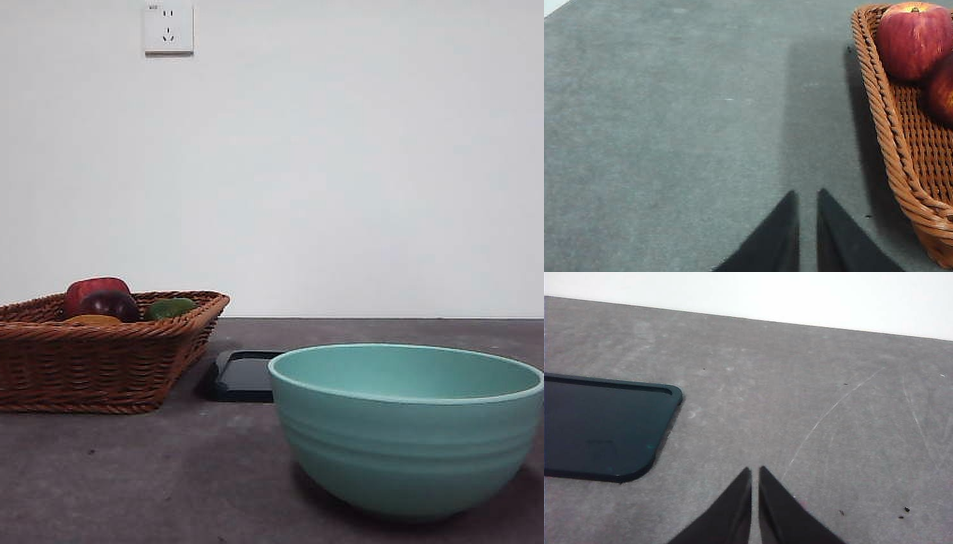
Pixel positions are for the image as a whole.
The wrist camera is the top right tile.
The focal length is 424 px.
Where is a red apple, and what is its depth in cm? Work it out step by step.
Position in the image: (914, 39)
Edges: (915, 2), (915, 80)
Apparent size = 80 - 2 = 78 px
Real size ~ 7.0 cm
Depth = focal length * real size / apparent size = 424 * 7.0 / 78 = 38.1 cm
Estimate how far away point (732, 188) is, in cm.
28.1
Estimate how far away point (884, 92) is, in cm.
28.4
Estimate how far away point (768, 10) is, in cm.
55.3
